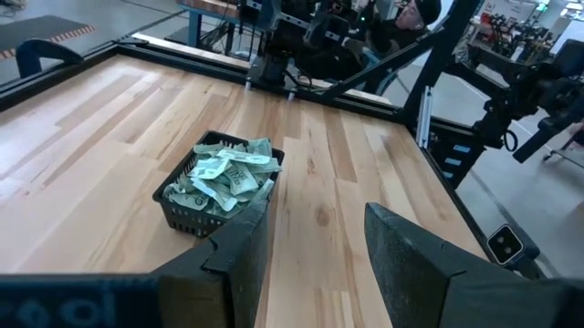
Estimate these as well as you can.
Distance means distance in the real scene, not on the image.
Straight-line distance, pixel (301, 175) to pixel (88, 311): 0.445 m.
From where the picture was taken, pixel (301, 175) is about 0.480 m away.
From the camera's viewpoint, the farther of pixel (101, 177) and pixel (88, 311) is pixel (101, 177).
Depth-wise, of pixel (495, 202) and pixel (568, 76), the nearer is pixel (568, 76).
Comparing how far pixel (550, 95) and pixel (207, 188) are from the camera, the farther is pixel (550, 95).
